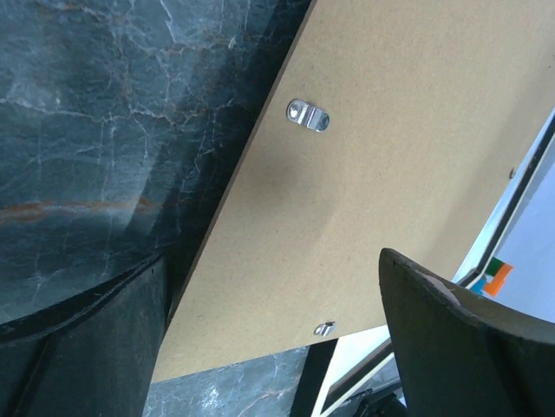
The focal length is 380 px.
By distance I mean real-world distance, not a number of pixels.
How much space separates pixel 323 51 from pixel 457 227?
12.15 inches

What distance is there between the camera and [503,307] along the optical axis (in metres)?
0.089

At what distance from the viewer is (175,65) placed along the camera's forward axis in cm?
11.8

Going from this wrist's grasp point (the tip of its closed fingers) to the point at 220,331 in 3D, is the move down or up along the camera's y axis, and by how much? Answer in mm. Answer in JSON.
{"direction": "down", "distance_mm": 39}

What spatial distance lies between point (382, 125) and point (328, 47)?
63 mm

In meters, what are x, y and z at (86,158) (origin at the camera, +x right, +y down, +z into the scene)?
(-0.057, -0.015, 0.112)

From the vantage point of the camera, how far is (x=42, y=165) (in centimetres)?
10.4

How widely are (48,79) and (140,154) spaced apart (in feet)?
0.111

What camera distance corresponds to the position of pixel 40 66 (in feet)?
0.307

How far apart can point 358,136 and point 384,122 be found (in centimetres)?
2.1

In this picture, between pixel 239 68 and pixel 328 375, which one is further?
pixel 328 375

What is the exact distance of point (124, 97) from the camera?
0.365 ft

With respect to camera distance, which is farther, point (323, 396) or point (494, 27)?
point (323, 396)

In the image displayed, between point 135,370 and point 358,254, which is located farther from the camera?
point 358,254

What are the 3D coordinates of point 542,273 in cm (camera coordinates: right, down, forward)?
(53.5, 13.0, 74.8)

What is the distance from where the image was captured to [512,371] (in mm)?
62

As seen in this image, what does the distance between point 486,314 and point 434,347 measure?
0.68 inches

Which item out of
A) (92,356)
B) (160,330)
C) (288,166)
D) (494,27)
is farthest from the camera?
(494,27)

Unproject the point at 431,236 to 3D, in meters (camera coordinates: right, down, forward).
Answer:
(0.139, 0.025, 0.337)

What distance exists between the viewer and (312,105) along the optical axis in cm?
14.7

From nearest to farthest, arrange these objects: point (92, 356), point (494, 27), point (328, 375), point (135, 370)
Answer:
point (92, 356) < point (135, 370) < point (494, 27) < point (328, 375)

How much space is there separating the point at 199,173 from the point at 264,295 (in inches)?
2.97

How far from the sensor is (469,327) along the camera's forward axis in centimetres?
7.6

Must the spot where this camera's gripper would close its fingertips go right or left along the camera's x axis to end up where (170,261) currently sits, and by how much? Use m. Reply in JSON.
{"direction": "left", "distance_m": 0.039}

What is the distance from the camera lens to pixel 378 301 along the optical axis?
0.316 metres

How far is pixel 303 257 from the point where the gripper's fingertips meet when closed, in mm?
49

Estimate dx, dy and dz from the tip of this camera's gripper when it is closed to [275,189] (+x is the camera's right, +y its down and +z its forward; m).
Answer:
(0.001, -0.027, 0.006)
